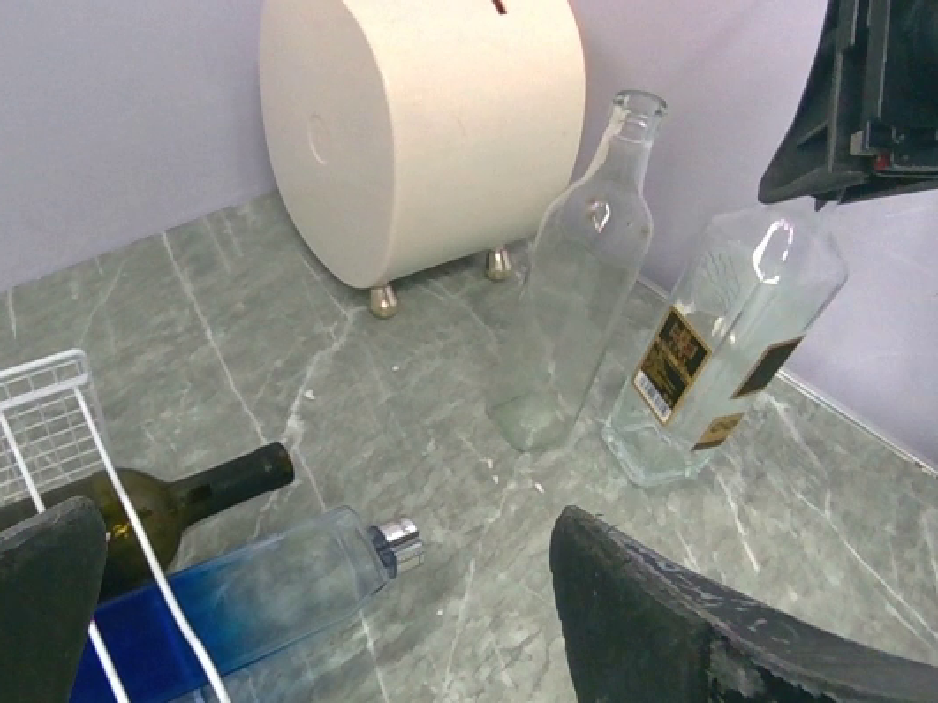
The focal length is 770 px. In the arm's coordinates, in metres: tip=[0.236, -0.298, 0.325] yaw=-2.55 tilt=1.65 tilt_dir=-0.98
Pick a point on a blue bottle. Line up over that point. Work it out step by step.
Blue bottle: pixel (246, 592)
Where the gripper would land: below the picture
Error right in the picture: about -0.034 m
Error up in the picture: about 0.124 m
Picture right, in the arm's axes = (cos(yaw), sin(yaw)) = (cos(-2.55), sin(-2.55)) = (-0.830, -0.558)
Picture up, in the arm's axes = (-sin(yaw), cos(yaw)) = (0.558, -0.830)
Move = error right * picture right + error up * picture up = -0.034 * (-0.830, -0.558) + 0.124 * (0.558, -0.830) = (0.097, -0.084) m
Goal = tip + move = (0.236, -0.298) + (0.097, -0.084) = (0.333, -0.382) m
Length of the move = sqrt(0.097^2 + (-0.084)^2) = 0.128 m
Lined up before moving (within 0.02 m)? 0.128 >= 0.02, so no
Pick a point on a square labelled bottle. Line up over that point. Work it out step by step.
Square labelled bottle: pixel (723, 345)
Where the gripper would land: below the picture
Error right in the picture: about 0.232 m
Error up in the picture: about 0.252 m
Picture right, in the arm's axes = (cos(yaw), sin(yaw)) = (cos(-2.55), sin(-2.55)) = (-0.830, -0.558)
Picture up, in the arm's axes = (-sin(yaw), cos(yaw)) = (0.558, -0.830)
Move = error right * picture right + error up * picture up = 0.232 * (-0.830, -0.558) + 0.252 * (0.558, -0.830) = (-0.052, -0.339) m
Goal = tip + move = (0.236, -0.298) + (-0.052, -0.339) = (0.184, -0.637) m
Length of the move = sqrt((-0.052)^2 + (-0.339)^2) = 0.343 m
Lined up before moving (within 0.02 m)? 0.343 >= 0.02, so no
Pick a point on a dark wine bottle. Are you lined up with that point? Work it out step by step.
Dark wine bottle: pixel (175, 500)
Where the gripper would land: below the picture
Error right in the picture: about -0.083 m
Error up in the picture: about 0.192 m
Picture right, in the arm's axes = (cos(yaw), sin(yaw)) = (cos(-2.55), sin(-2.55)) = (-0.830, -0.558)
Picture up, in the arm's axes = (-sin(yaw), cos(yaw)) = (0.558, -0.830)
Move = error right * picture right + error up * picture up = -0.083 * (-0.830, -0.558) + 0.192 * (0.558, -0.830) = (0.176, -0.113) m
Goal = tip + move = (0.236, -0.298) + (0.176, -0.113) = (0.412, -0.411) m
Length of the move = sqrt(0.176^2 + (-0.113)^2) = 0.209 m
Lined up (within 0.02 m)? 0.209 >= 0.02, so no
